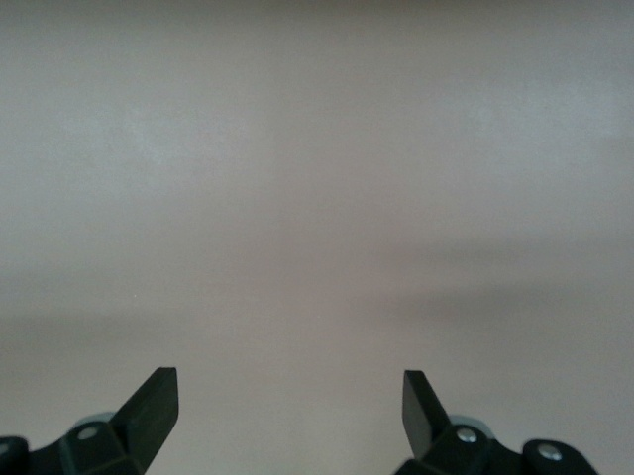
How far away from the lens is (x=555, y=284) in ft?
1.846

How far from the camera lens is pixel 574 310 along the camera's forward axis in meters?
0.567

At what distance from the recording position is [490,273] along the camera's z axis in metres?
0.563

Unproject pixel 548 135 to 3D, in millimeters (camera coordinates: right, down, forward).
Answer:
(322, -147, 535)

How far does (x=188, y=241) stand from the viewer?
56.0cm

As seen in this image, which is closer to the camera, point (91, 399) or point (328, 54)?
point (328, 54)

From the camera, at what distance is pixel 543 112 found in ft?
1.743

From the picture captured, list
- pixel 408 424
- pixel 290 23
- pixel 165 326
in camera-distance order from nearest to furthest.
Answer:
pixel 408 424 < pixel 290 23 < pixel 165 326

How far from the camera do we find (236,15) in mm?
514

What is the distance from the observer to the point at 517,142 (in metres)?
0.538

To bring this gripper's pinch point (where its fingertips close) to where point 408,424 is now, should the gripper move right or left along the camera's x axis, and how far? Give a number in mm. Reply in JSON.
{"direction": "right", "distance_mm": 43}

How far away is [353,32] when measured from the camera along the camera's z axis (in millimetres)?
517

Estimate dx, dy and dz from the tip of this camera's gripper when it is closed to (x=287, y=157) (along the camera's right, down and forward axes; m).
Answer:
(-0.034, -0.175, 0.379)

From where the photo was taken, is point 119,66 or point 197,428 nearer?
point 119,66

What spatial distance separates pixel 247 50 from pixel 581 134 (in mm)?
480

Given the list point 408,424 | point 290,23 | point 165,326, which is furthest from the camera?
point 165,326

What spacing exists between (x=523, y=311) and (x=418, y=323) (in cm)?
15.7

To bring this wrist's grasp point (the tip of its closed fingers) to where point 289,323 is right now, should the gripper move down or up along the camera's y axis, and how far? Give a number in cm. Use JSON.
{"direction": "down", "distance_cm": 6.7}

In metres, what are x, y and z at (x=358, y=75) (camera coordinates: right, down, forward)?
(0.053, -0.225, 0.526)

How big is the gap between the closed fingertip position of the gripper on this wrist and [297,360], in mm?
439

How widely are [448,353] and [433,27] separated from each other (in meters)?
0.468

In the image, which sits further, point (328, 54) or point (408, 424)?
point (328, 54)

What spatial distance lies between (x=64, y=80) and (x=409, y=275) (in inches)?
22.01

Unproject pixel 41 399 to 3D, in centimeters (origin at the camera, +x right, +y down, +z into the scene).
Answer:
(-43.6, 25.1, 59.4)

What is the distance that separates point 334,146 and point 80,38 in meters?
0.376

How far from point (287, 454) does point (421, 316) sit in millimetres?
306

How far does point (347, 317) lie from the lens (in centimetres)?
57.5
